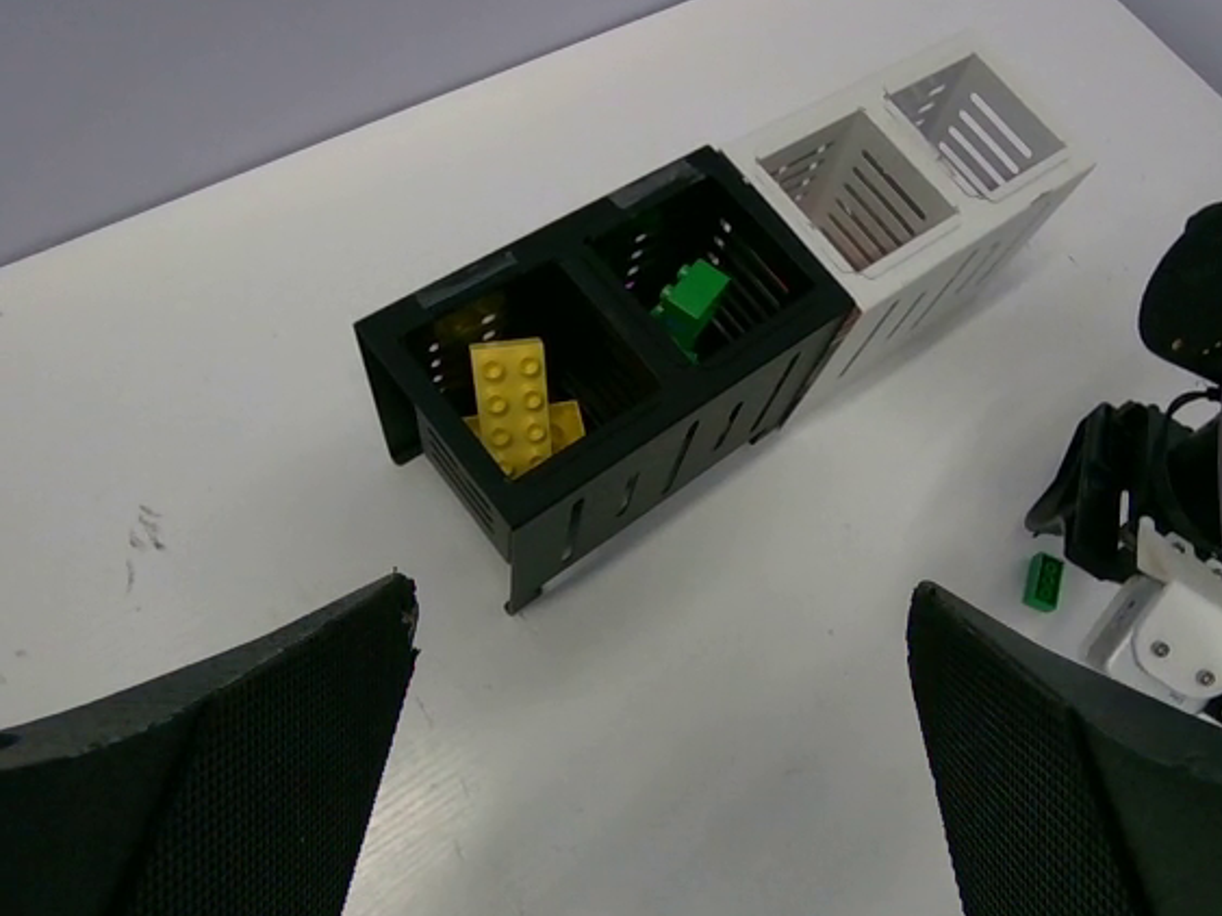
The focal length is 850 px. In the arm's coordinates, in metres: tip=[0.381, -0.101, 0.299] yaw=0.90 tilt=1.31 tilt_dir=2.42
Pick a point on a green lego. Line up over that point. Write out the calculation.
Green lego: pixel (1045, 574)
Spot straight below the gripper: (569, 773)
Offset right in the picture: about 0.266 m
Offset up in the picture: about 0.117 m
Picture right, in the arm's axes = (cos(yaw), sin(yaw)) = (cos(0.90), sin(0.90)) = (0.622, 0.783)
Picture up, in the arm's axes = (-sin(yaw), cos(yaw)) = (-0.783, 0.622)
Move = offset right * picture right + offset up * picture up = 0.266 * (0.622, 0.783) + 0.117 * (-0.783, 0.622) = (0.074, 0.281) m
Goal = tip + move = (0.381, -0.101) + (0.074, 0.281) = (0.455, 0.180) m
Length of the move = sqrt(0.074^2 + 0.281^2) = 0.291 m
Lined up to begin with (within 0.02 m)? 0.291 >= 0.02, so no
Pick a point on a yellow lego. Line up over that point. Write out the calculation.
Yellow lego: pixel (508, 370)
Spot straight below the gripper: (569, 773)
Offset right in the picture: about -0.042 m
Offset up in the picture: about 0.158 m
Picture right, in the arm's axes = (cos(yaw), sin(yaw)) = (cos(0.90), sin(0.90)) = (0.622, 0.783)
Picture up, in the arm's axes = (-sin(yaw), cos(yaw)) = (-0.783, 0.622)
Move = offset right * picture right + offset up * picture up = -0.042 * (0.622, 0.783) + 0.158 * (-0.783, 0.622) = (-0.150, 0.065) m
Goal = tip + move = (0.381, -0.101) + (-0.150, 0.065) = (0.231, -0.036) m
Length of the move = sqrt((-0.150)^2 + 0.065^2) = 0.163 m
Lined up to begin with (within 0.02 m)? 0.163 >= 0.02, so no
